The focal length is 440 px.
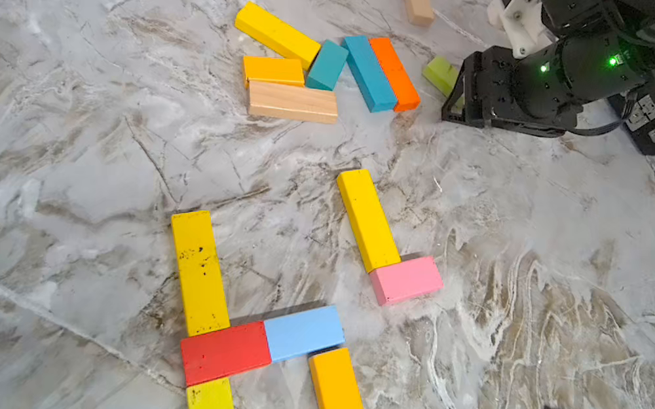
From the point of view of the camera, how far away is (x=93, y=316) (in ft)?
1.019

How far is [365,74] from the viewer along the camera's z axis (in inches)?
18.66

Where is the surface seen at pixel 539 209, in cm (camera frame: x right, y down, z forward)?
(23.3, 0.4, 49.2)

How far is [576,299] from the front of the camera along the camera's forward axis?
456 mm

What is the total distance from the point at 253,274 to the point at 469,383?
0.663 ft

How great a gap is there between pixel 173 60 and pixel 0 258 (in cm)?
21.6

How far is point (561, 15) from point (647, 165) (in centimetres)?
36.2

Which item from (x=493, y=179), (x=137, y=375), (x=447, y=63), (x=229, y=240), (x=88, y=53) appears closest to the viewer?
(x=137, y=375)

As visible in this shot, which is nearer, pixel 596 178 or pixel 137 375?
pixel 137 375

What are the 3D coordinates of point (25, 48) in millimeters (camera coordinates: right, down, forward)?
(-265, -128, 374)

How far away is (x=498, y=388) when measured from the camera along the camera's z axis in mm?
387

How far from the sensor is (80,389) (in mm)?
291

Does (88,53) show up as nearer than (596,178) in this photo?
Yes

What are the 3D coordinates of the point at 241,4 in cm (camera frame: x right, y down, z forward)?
(-9.6, -20.7, 47.7)

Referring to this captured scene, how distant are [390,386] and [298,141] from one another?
220mm

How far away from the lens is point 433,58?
1.778ft

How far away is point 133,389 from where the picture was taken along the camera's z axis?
30.1 centimetres

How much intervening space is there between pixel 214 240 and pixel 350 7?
0.337 m

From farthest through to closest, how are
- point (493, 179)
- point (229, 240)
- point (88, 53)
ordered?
point (493, 179)
point (88, 53)
point (229, 240)

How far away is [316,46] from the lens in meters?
0.468

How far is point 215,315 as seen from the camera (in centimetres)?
32.3

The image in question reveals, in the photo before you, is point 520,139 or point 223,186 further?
point 520,139

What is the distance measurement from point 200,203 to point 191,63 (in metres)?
0.143
